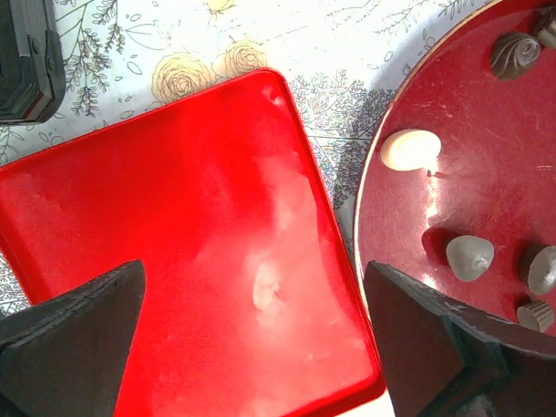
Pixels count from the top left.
Q1. Would a small move of the gripper to the camera's left take it farther from the red lid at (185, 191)?
A1. No.

Q2. When the gripper slides sideways to push the red lid, which side of the gripper trails, right or left, from the camera's view?
A2. Right.

